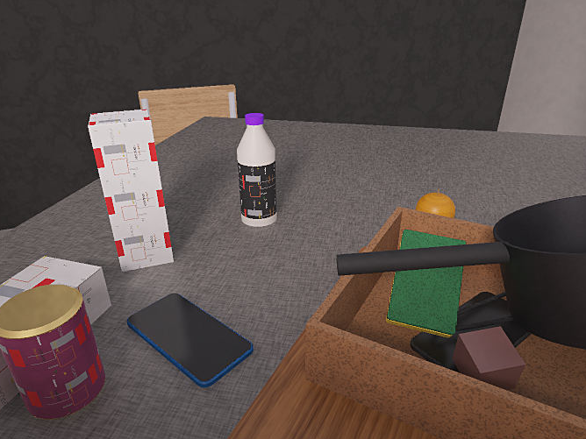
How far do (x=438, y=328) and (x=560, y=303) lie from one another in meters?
0.117

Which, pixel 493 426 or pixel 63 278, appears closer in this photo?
pixel 493 426

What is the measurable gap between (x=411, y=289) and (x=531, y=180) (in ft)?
2.043

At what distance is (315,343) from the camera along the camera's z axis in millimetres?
412

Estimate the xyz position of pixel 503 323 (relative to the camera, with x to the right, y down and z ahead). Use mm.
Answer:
(249, 124, 500)

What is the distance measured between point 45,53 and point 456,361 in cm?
247.5

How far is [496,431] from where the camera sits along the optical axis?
0.347 meters

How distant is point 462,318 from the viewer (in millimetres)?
509

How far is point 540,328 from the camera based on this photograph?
412mm

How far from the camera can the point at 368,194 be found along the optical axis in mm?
865

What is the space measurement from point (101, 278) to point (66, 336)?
6.37 inches

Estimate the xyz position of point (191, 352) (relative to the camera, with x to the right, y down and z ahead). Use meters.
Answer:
(-0.113, 0.148, 0.465)

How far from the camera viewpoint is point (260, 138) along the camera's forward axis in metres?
0.684

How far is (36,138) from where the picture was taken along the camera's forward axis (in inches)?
91.22

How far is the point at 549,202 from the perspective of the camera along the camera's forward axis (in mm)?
499

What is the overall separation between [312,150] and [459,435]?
0.845 meters

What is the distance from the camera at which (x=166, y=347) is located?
0.472m

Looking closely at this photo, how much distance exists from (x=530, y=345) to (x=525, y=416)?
0.176m

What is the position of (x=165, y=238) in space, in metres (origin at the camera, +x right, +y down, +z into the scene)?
(-0.190, 0.028, 0.620)
